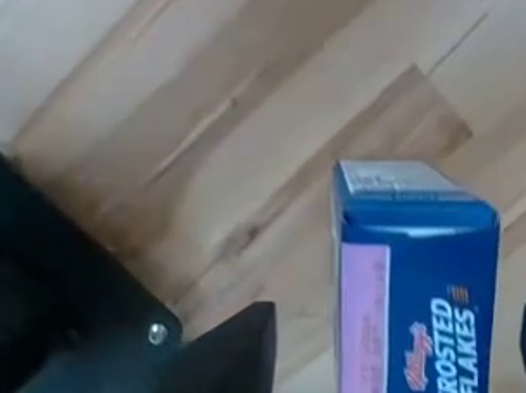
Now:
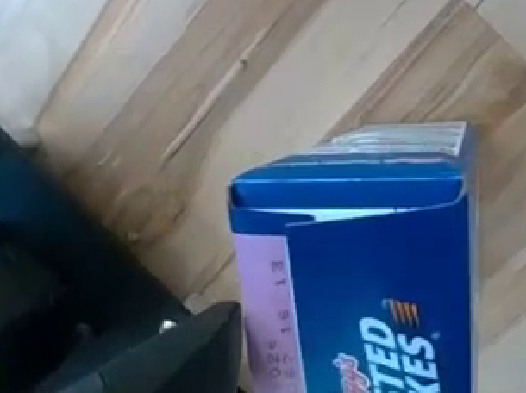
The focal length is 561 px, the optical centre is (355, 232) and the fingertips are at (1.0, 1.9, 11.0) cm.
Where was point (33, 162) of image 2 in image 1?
[19, 176]
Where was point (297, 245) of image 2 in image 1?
[396, 252]
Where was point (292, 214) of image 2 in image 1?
[393, 231]
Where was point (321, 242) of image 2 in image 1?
[412, 250]
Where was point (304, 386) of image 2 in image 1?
[386, 348]
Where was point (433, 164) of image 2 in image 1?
[471, 200]
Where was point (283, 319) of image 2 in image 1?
[378, 302]
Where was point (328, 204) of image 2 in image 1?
[416, 225]
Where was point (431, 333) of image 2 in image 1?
[473, 307]
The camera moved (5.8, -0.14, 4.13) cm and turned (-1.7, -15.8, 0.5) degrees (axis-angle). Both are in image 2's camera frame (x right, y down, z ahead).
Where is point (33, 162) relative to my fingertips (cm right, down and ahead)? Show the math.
In image 1: (19, 176)
Lens distortion: small
Corrected for the turn = (19, 176) rotated by (1.7, 15.8, -0.5) degrees = (202, 168)
Parallax in x = 202 - 33 = 169 px
Pixels from centre = 202 - 355 = -153 px
Depth = (focal length * move right - pixels from centre * move ahead) / parallax = (561 * 5.8 - (-153) * 4.13) / 169 = (3253.8 - (-631.89)) / 169 = 3885.69 / 169 = 23.0 cm
Right of the camera = (x - centre x) * depth / focal length = (33 - 355) * 23.0 / 561 = -13.2 cm
Down from the camera = (y - centre y) * depth / focal length = (162 - 232) * 23.0 / 561 = -2.9 cm
From the fingertips = (right, down, depth) - fingertips = (-13.2, -2.9, 23.0) - (1.0, 1.9, 11.0) = (-14.2, -4.8, 12.0) cm
Between the fingers? no
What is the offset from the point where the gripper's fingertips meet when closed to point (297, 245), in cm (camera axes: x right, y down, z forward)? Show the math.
In image 1: (396, 252)
Lens distortion: small
Corrected for the turn = (396, 252) rotated by (1.7, 15.8, -0.5) degrees = (559, 235)
Parallax in x = 559 - 297 = 262 px
Pixels from centre = 559 - 355 = 204 px
Depth = (focal length * move right - pixels from centre * move ahead) / parallax = (561 * 5.8 - 204 * 4.13) / 262 = (3253.8 - 842.52) / 262 = 2411.28 / 262 = 9.2 cm
Right of the camera = (x - centre x) * depth / focal length = (297 - 355) * 9.2 / 561 = -1.0 cm
Down from the camera = (y - centre y) * depth / focal length = (245 - 232) * 9.2 / 561 = 0.2 cm
From the fingertips = (right, down, depth) - fingertips = (-1.0, 0.2, 9.2) - (1.0, 1.9, 11.0) = (-2.0, -1.7, -1.8) cm
Between the fingers? no
